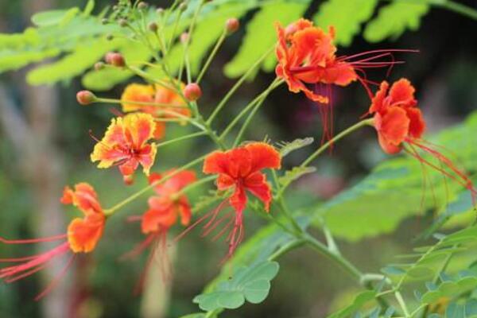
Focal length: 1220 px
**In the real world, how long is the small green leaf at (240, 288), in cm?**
5.0

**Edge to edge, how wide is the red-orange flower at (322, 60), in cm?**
4.3

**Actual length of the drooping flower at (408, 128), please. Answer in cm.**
8.5

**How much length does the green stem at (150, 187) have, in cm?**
7.1

